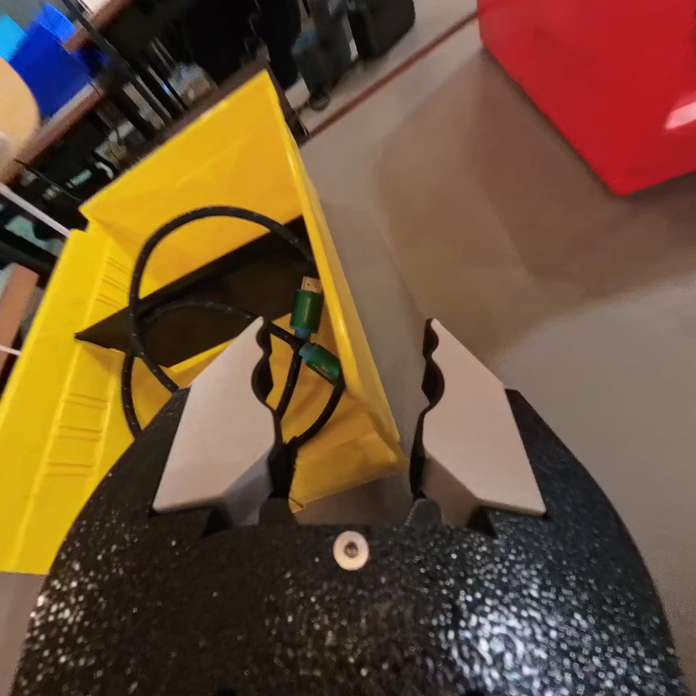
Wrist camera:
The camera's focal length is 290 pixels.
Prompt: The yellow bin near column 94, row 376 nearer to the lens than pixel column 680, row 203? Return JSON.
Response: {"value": false}

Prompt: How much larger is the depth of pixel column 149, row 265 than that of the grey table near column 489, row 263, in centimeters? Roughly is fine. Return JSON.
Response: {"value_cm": 11}

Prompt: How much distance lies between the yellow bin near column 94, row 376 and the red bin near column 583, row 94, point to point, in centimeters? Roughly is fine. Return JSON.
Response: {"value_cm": 37}

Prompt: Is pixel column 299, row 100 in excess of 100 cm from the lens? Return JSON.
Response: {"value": false}

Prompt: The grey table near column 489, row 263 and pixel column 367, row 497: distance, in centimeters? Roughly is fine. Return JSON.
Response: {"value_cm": 17}

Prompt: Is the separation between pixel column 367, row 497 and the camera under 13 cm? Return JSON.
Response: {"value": false}

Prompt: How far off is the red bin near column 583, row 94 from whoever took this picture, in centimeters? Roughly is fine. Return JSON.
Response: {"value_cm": 17}

